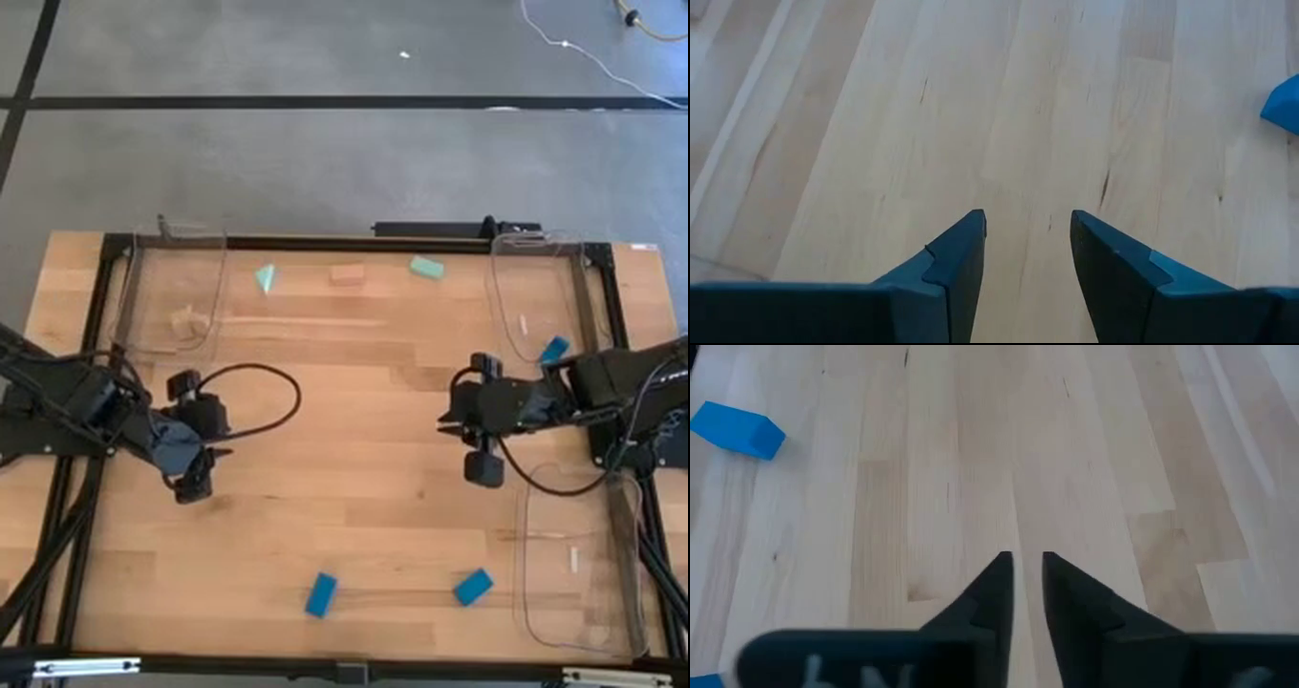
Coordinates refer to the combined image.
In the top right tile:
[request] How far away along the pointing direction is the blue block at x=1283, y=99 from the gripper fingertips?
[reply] approximately 0.146 meters
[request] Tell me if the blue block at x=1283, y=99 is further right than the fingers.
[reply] yep
